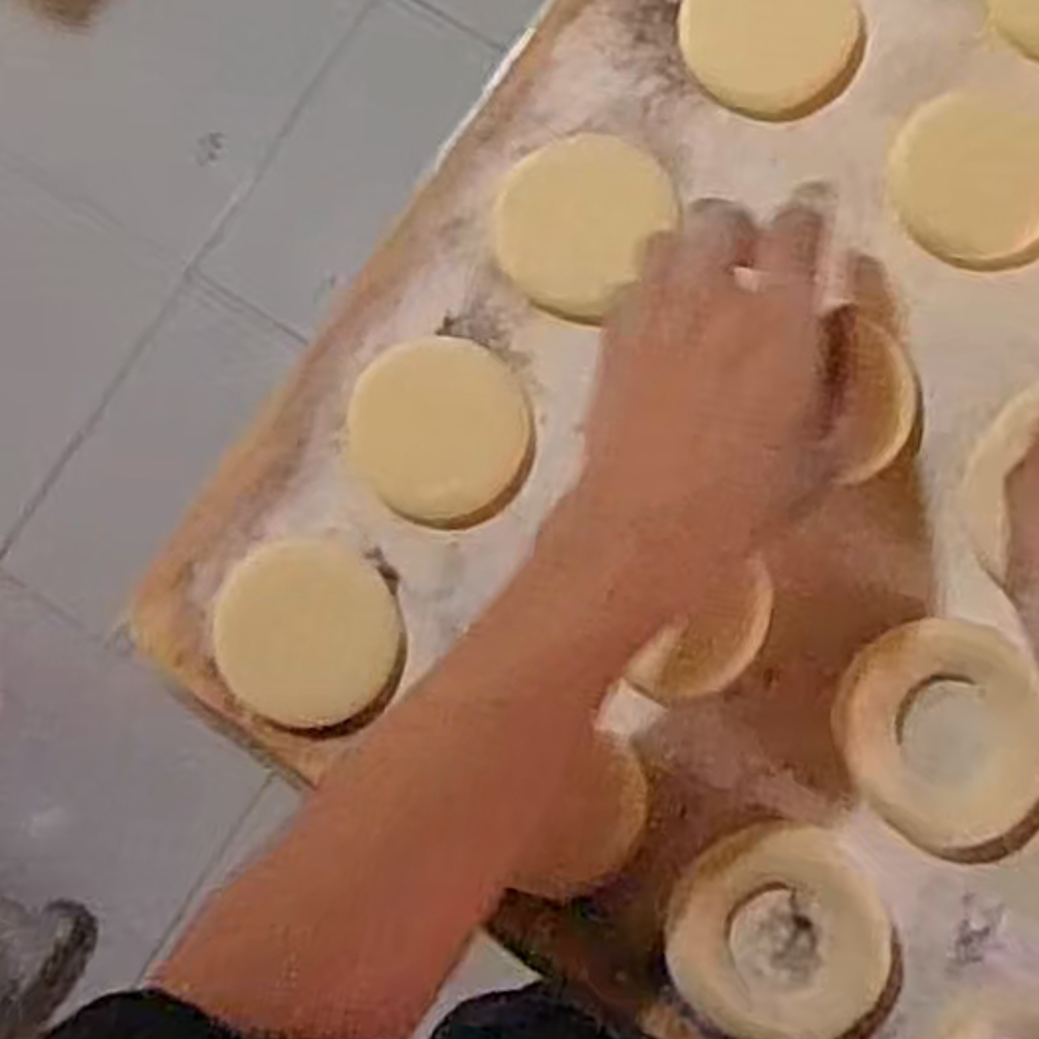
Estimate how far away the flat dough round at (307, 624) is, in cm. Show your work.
Opposite edges: (206, 636), (405, 636)
Real size ≈ 7.7 cm
Size in the image = 405 - 206 = 199 px
Focal length ≈ 1370 px
Depth = focal length · real size / size in the image = 1370 · 7.7 / 199 = 53.0 cm
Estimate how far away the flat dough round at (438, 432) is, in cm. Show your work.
Opposite edges: (438, 335), (440, 530)
Real size ≈ 7.7 cm
Size in the image = √((440 - 438)² + (530 - 335)²) = 195 px
Depth = focal length · real size / size in the image = 1370 · 7.7 / 195 = 54.1 cm
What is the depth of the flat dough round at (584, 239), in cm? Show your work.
Opposite edges: (638, 144), (524, 297)
Real size ≈ 7.6 cm
Size in the image = √((638 - 524)² + (297 - 144)²) = 191 px
Depth = focal length · real size / size in the image = 1370 · 7.6 / 191 = 54.5 cm
